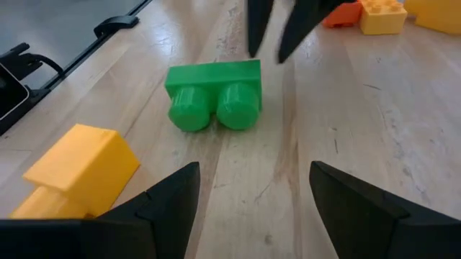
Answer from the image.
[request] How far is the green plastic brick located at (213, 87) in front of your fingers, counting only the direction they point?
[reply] Looks like 5.2 cm.
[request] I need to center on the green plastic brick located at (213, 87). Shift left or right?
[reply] Left, I think.
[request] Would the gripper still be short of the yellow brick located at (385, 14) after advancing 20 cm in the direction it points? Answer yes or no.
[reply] no
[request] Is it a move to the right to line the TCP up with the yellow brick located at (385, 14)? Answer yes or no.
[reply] yes
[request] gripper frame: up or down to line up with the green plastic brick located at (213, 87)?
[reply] It's up.
